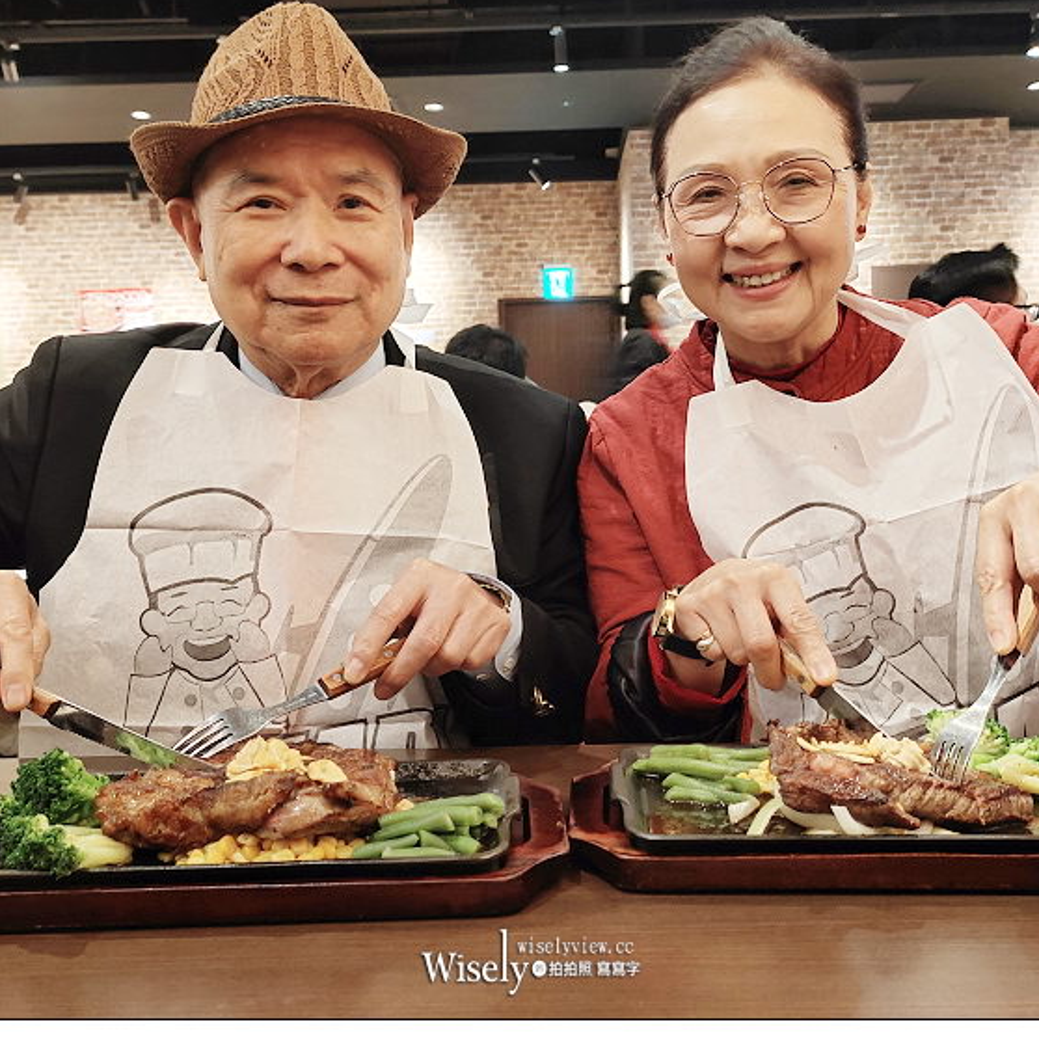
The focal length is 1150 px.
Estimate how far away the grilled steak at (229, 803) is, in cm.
61.8
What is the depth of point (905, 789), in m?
0.630
